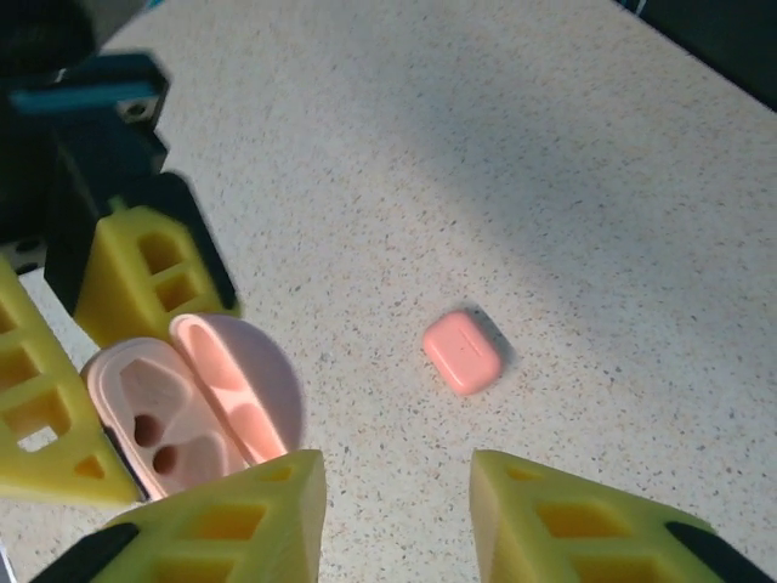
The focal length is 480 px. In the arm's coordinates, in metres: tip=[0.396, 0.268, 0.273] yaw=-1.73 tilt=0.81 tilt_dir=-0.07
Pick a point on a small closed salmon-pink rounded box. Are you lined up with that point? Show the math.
Small closed salmon-pink rounded box: pixel (463, 351)
Going straight down, the gripper lands at: (431, 469)
Offset right in the image ~ 0.026 m
Offset up in the image ~ 0.079 m
Image right, in the arm's axes = (cos(yaw), sin(yaw)) = (cos(-1.73), sin(-1.73)) = (-0.159, -0.987)
Image up, in the arm's axes = (-sin(yaw), cos(yaw)) = (0.987, -0.159)
Move = offset right * image right + offset up * image up = 0.026 * (-0.159, -0.987) + 0.079 * (0.987, -0.159) = (0.074, -0.038) m
New position = tip + move = (0.396, 0.268) + (0.074, -0.038) = (0.470, 0.230) m
Distance to move = sqrt(0.074**2 + (-0.038)**2) = 0.083 m
Lined up (within 0.02 m)? 0.083 >= 0.02, so no
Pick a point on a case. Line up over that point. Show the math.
Case: pixel (158, 419)
Going straight down, the gripper lands at: (431, 469)
Offset right in the image ~ -0.057 m
Offset up in the image ~ 0.011 m
Image right, in the arm's axes = (cos(yaw), sin(yaw)) = (cos(-1.73), sin(-1.73)) = (-0.159, -0.987)
Image up, in the arm's axes = (-sin(yaw), cos(yaw)) = (0.987, -0.159)
Move = offset right * image right + offset up * image up = -0.057 * (-0.159, -0.987) + 0.011 * (0.987, -0.159) = (0.020, 0.055) m
New position = tip + move = (0.396, 0.268) + (0.020, 0.055) = (0.416, 0.323) m
Distance to move = sqrt(0.020**2 + 0.055**2) = 0.059 m
Lined up already (within 0.02 m)? 0.059 >= 0.02, so no
